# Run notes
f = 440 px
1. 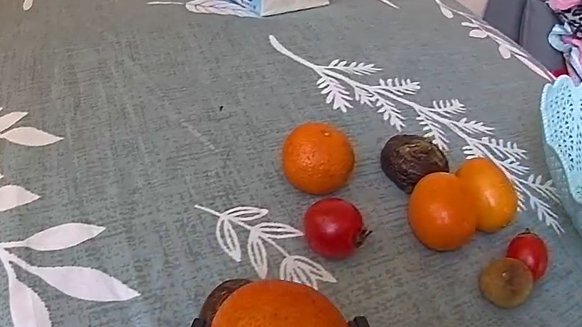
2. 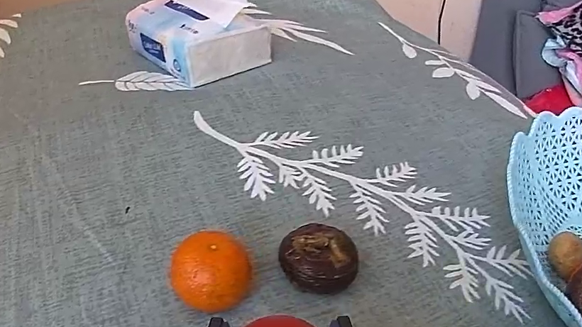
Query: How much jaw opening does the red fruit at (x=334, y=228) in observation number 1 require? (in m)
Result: 0.029 metres
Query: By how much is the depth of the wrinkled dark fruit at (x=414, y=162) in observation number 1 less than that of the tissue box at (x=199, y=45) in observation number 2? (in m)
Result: 0.099 metres
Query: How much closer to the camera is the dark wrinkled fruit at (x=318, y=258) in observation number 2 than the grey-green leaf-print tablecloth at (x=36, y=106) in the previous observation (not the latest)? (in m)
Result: 0.041 metres
